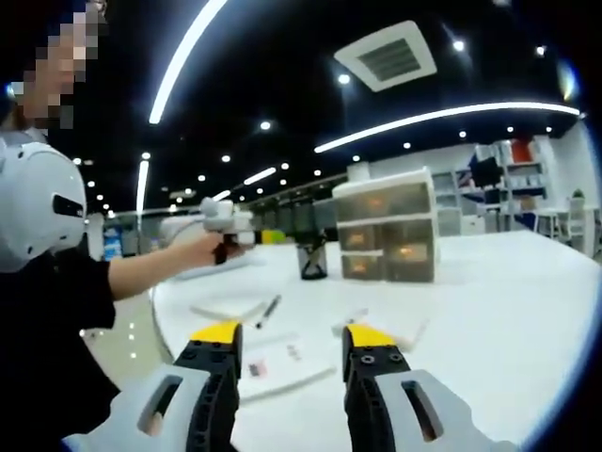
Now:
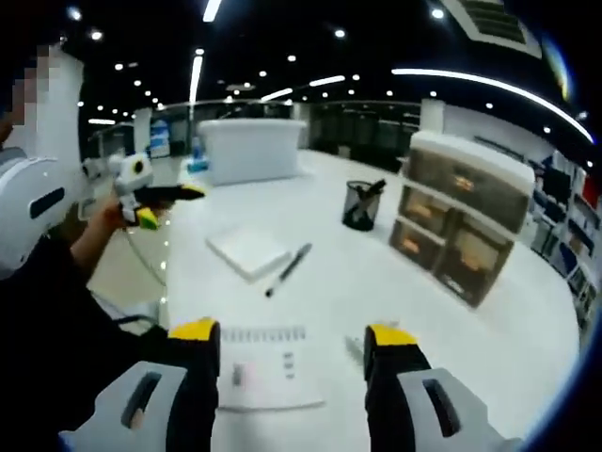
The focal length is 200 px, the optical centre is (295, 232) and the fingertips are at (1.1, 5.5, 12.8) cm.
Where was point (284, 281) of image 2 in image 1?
[268, 317]
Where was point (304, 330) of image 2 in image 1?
[297, 334]
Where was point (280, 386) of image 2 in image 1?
[292, 367]
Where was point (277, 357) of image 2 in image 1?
[282, 350]
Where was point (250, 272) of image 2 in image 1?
[239, 315]
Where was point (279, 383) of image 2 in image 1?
[290, 365]
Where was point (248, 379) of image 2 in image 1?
[263, 370]
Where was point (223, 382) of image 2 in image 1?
[244, 375]
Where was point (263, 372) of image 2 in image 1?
[274, 362]
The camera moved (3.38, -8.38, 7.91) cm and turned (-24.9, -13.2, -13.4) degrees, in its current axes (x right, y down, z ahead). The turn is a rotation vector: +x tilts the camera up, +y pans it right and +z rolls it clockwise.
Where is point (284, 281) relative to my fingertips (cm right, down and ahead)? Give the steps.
In image 1: (268, 317)
Lens distortion: too large to triangulate
Depth by eye: about 31.5 cm
Right of the camera = (x - centre x) * depth / focal length = (284 - 295) * 31.5 / 200 = -1.7 cm
Down from the camera = (y - centre y) * depth / focal length = (281 - 232) * 31.5 / 200 = 7.7 cm
Offset = (right, down, depth) - fingertips = (-1.7, 7.7, 31.5) - (1.1, 5.5, 12.8) = (-2.8, 2.2, 18.7) cm
Between the fingers? no
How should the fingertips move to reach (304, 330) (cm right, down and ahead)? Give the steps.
In image 1: (297, 334)
Lens distortion: small
Without the rotation = (297, 334) rotated by (24.9, 13.2, 13.4) degrees = (329, 244)
Shift in y = 244 - 330 = -86 px
Pixels from centre = 244 - 232 = 12 px
Depth = (focal length * move down - pixels from centre * move ahead) / shift = (200 * (-8.38) - 12 * 7.91) / (-86) = (-1676 - 94.92) / (-86) = -1770.92 / (-86) = 20.6 cm
Right of the camera: about 1.0 cm
Down from the camera: about 11.1 cm
Offset = (right, down, depth) - fingertips = (1.0, 11.1, 20.6) - (1.1, 5.5, 12.8) = (-0.1, 5.6, 7.8) cm
Between the fingers? no
